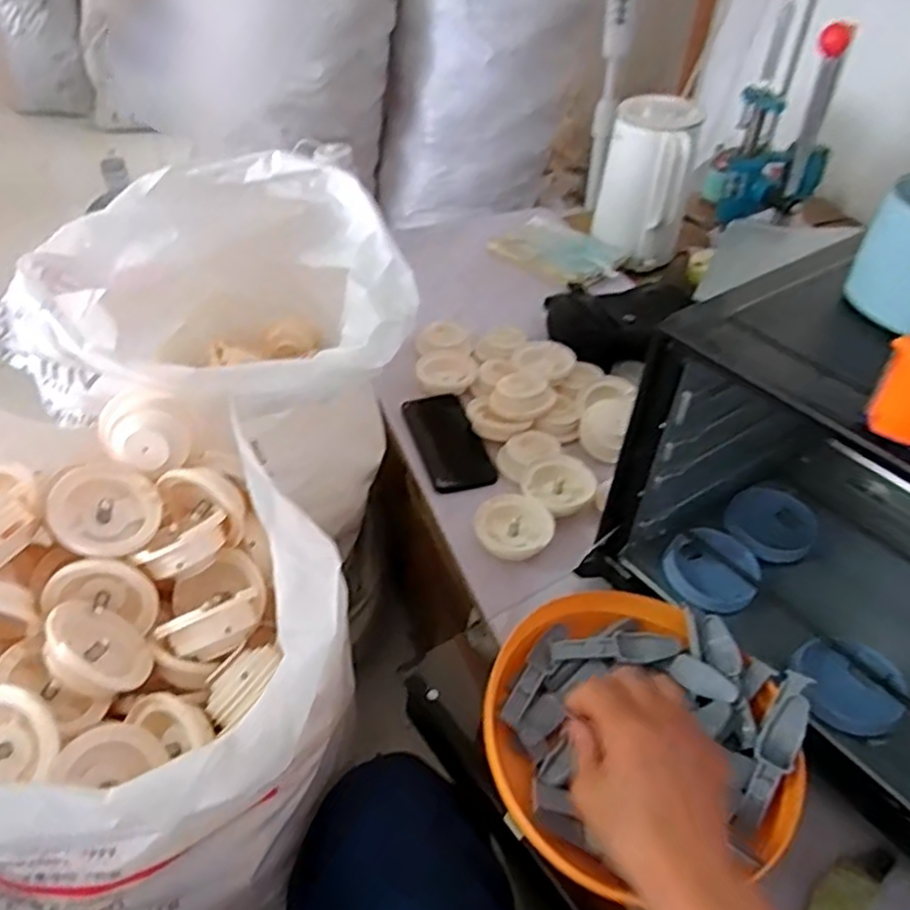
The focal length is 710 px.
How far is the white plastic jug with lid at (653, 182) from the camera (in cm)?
114.7
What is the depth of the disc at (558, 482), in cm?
77.4
